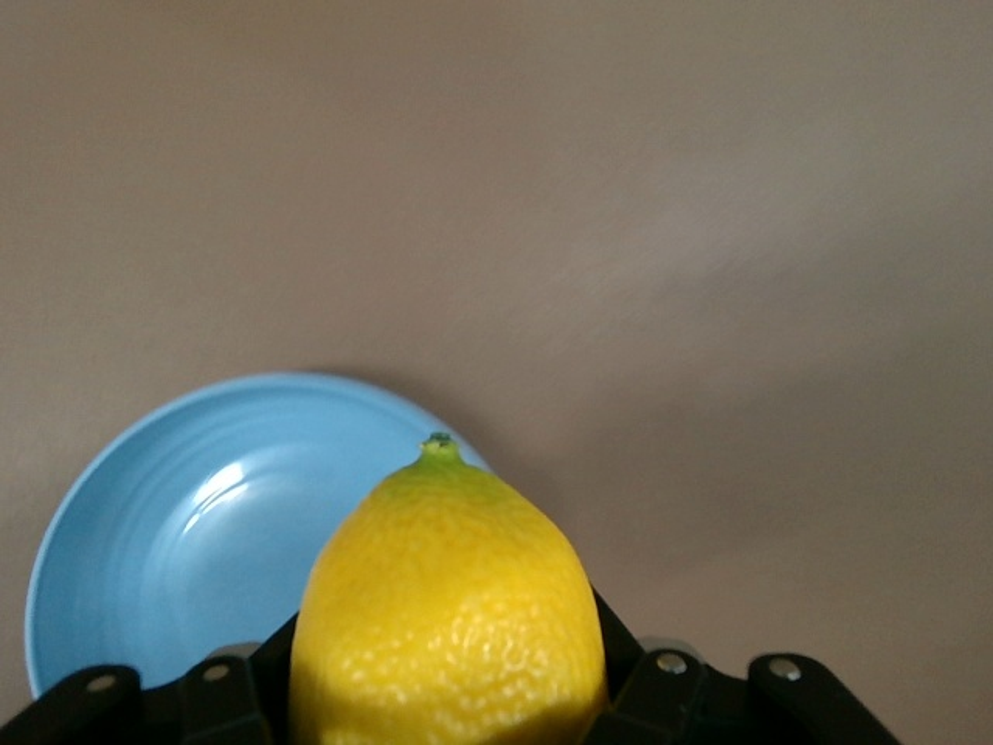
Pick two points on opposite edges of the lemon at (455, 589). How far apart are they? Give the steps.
Actual size: about 5.4 cm
Edges: (306, 589), (590, 589)
Apparent size = 590 - 306 = 284 px
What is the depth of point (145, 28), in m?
0.245
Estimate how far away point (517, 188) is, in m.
0.258
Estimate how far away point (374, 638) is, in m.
0.095
